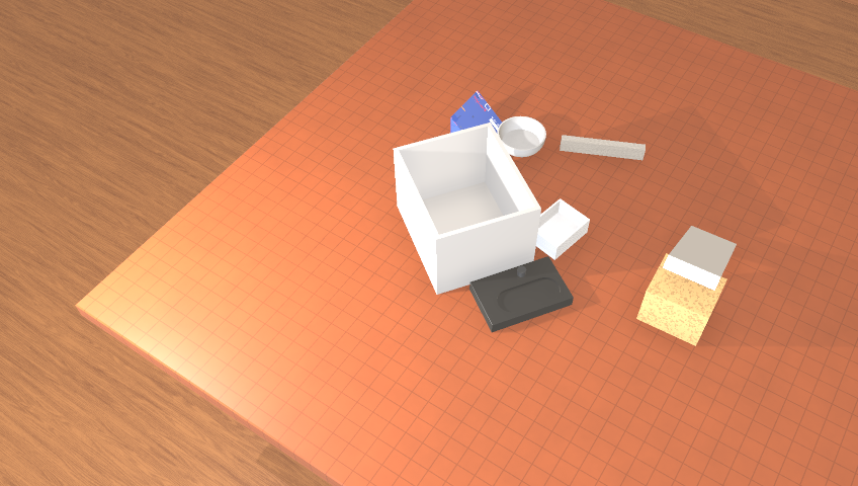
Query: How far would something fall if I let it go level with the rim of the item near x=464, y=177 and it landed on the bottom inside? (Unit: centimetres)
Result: 12.0 cm
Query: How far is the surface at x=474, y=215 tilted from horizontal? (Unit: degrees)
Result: 0 deg
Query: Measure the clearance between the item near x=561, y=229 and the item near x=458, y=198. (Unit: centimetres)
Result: 1.0 cm
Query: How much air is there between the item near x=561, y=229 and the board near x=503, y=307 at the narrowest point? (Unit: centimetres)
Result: 1.3 cm
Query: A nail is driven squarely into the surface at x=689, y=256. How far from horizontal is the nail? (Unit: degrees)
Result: 56 deg
